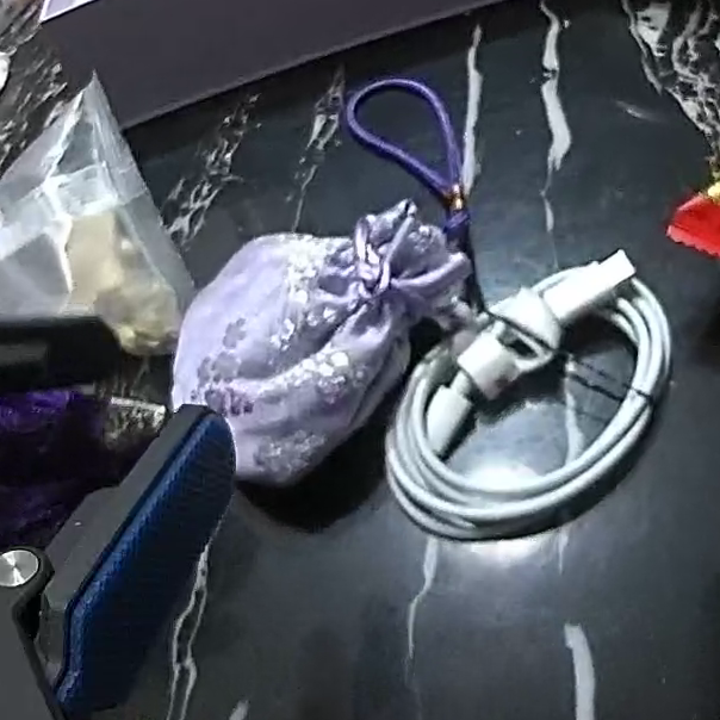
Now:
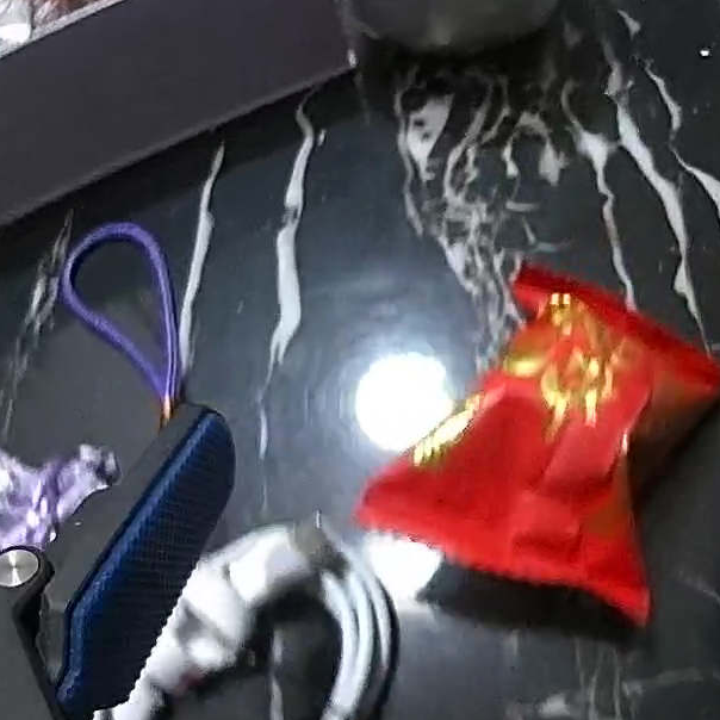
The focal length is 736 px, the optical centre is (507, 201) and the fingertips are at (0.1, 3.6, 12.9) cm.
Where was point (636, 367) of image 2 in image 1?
out of view
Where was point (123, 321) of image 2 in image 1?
[407, 143]
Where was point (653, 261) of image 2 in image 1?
out of view
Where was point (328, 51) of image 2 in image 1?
out of view
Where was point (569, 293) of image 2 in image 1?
out of view
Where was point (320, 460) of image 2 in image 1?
[601, 231]
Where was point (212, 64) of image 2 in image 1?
out of view
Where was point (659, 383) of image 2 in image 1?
out of view
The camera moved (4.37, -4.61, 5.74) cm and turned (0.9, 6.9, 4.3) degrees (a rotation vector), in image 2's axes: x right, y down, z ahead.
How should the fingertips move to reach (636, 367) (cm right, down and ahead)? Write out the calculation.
Same point in image 1: out of view, so can't triangulate
Depth by eye ≈ 13.5 cm
Right of the camera = (x - centre x) × depth / focal length = (636 - 507) × 13.5 / 736 = 2.4 cm
Down from the camera = (y - centre y) × depth / focal length = (367 - 201) × 13.5 / 736 = 3.0 cm
Offset = (right, down, depth) - fingertips = (2.4, 3.0, 13.5) - (0.1, 3.6, 12.9) = (2.3, -0.6, 0.6) cm
Between the fingers? maybe
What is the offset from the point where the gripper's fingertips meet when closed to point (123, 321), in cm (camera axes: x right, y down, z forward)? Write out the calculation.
Same point in image 1: (407, 143)
Lens distortion: too large to triangulate
Depth by eye ≈ 18.4 cm
Right of the camera ≈ -10.8 cm
Down from the camera ≈ 3.3 cm
Offset = (right, down, depth) - fingertips = (-10.8, 3.3, 18.4) - (0.1, 3.6, 12.9) = (-10.9, -0.3, 5.5) cm
Between the fingers? no
